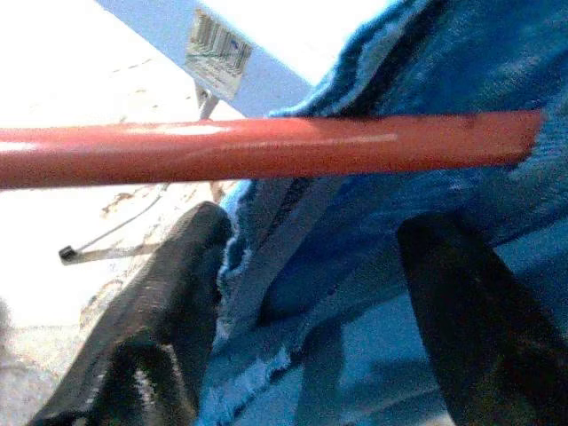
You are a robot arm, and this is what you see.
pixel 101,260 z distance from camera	31.7in
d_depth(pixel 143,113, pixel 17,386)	14.8in
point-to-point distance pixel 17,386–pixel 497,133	33.8in
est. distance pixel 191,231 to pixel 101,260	32.7in
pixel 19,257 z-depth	29.9in
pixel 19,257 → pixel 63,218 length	4.5in
